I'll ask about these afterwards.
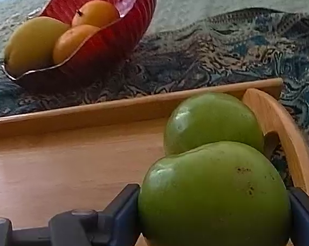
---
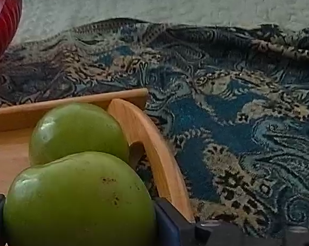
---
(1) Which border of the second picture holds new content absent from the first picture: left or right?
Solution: right
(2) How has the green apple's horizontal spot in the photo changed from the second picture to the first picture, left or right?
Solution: right
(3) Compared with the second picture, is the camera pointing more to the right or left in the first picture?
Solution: left
